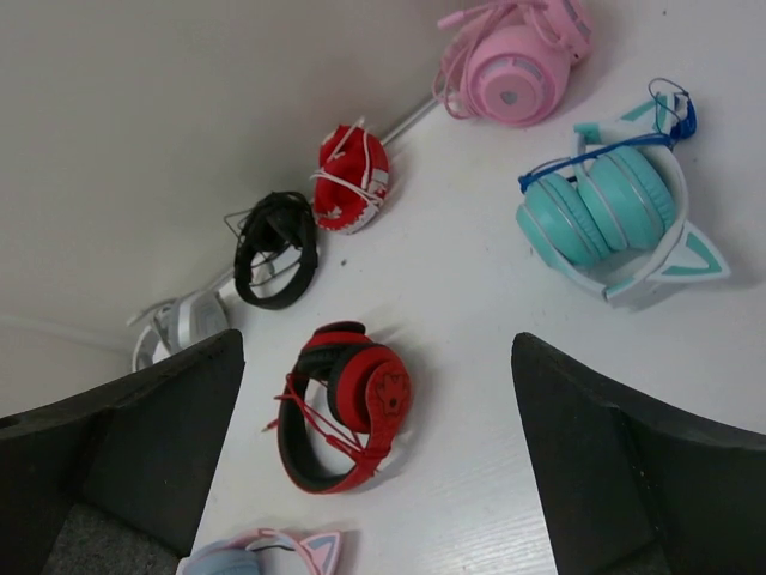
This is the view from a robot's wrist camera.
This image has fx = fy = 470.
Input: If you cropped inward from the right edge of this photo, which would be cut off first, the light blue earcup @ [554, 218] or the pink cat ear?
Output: the light blue earcup
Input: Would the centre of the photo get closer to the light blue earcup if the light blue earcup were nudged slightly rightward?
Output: no
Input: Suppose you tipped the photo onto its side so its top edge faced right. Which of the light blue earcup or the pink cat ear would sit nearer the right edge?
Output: the light blue earcup
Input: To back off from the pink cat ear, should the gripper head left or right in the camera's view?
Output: right
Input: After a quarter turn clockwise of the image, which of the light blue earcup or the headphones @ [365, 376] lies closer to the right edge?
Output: the light blue earcup
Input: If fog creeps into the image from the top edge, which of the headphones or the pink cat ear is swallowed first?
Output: the headphones
